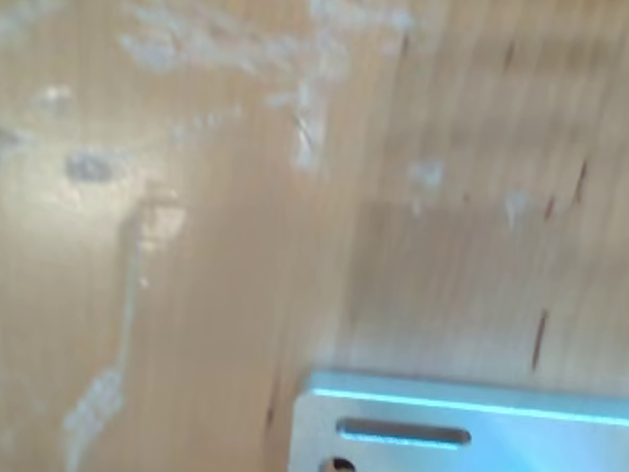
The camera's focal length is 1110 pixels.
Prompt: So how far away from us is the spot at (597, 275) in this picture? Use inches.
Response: 9.4

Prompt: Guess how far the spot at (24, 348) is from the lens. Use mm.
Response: 258

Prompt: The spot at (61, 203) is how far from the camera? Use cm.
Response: 23.8

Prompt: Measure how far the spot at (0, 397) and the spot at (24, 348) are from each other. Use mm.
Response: 17

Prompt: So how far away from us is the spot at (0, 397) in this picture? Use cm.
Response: 26.6

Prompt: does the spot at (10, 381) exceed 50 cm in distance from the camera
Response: Nope

